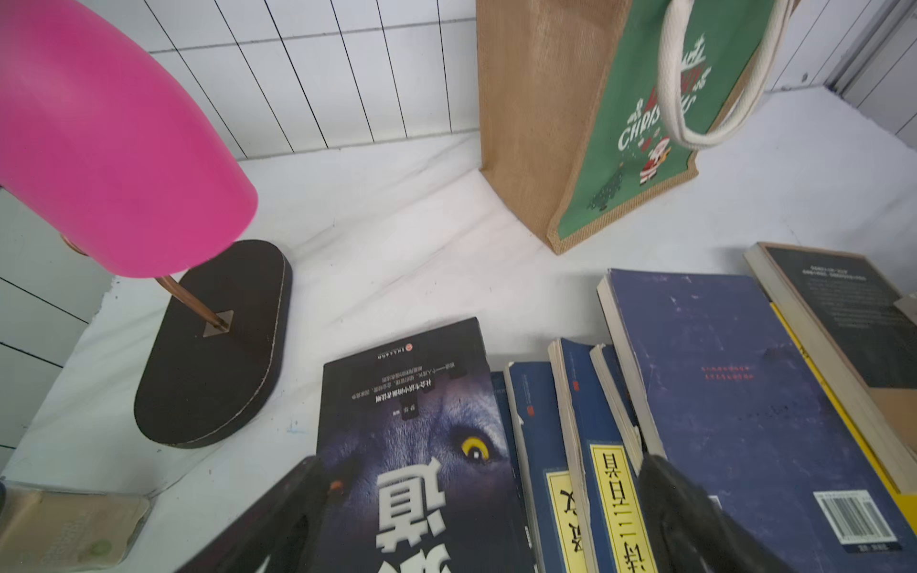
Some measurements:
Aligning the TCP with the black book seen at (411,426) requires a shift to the left.
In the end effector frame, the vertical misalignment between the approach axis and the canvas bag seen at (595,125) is 0.080 m up.
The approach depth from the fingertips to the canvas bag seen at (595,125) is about 0.231 m.
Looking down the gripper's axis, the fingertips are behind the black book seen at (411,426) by 0.110 m.
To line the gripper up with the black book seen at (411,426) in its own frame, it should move 0.047 m left and 0.108 m down.
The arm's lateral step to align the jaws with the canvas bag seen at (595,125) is 0.099 m right.
